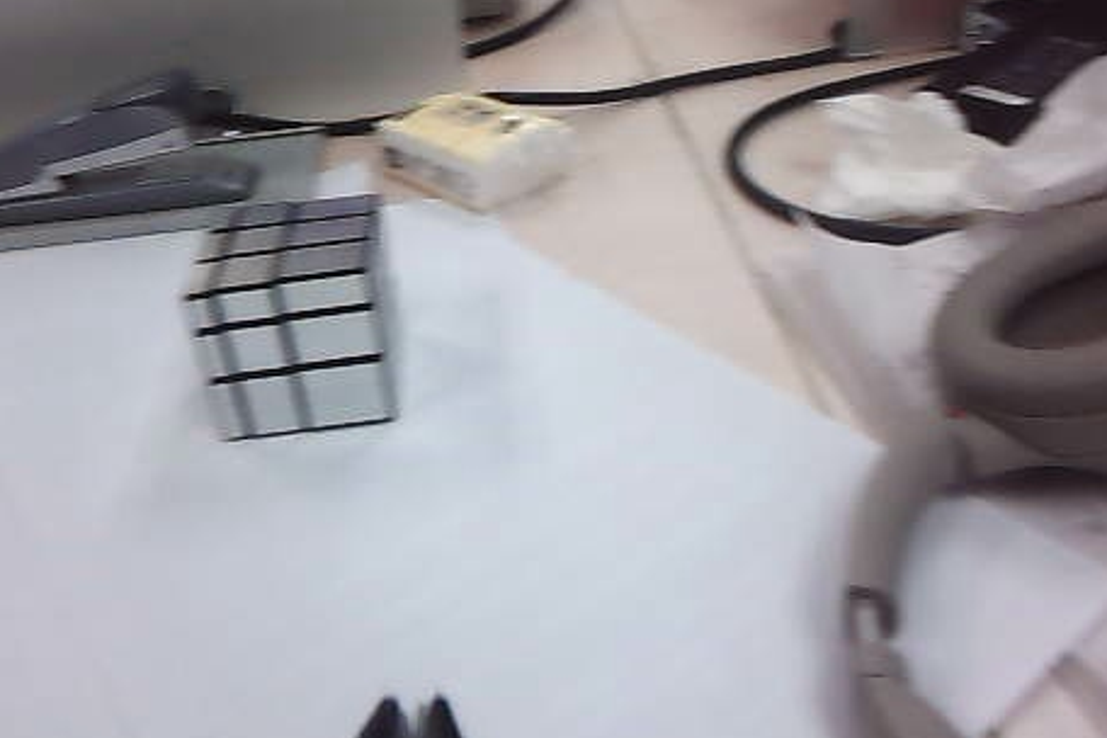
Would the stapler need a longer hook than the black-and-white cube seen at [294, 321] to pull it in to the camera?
yes

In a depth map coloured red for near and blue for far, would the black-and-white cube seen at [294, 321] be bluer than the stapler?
no

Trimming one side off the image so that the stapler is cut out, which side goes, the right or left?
left

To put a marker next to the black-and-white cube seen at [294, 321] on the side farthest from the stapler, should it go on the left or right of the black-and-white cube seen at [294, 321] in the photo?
right

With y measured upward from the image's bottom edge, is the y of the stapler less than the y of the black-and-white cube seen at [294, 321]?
no

